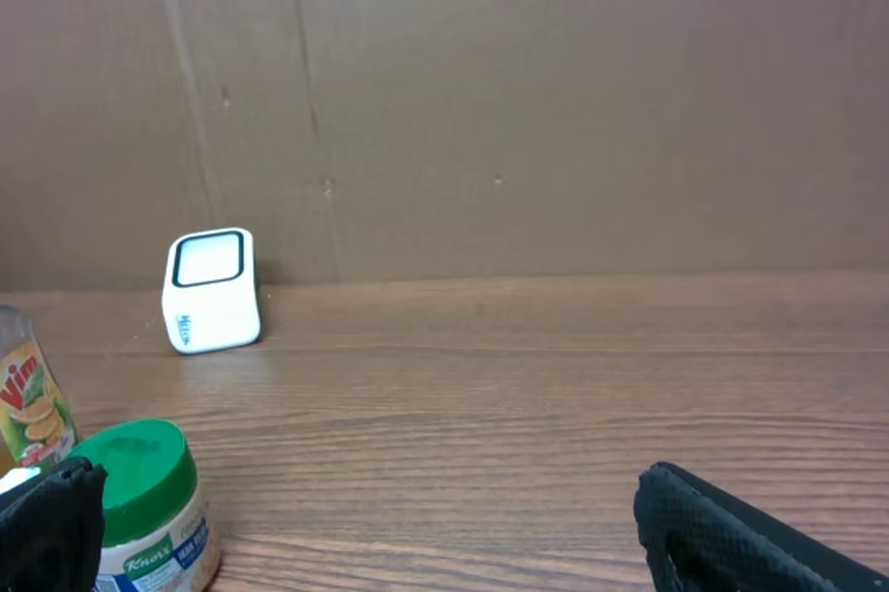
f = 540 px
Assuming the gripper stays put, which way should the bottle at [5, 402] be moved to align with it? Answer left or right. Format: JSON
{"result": "right"}

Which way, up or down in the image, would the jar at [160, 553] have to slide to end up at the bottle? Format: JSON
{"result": "up"}

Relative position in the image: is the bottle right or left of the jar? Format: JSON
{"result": "left"}

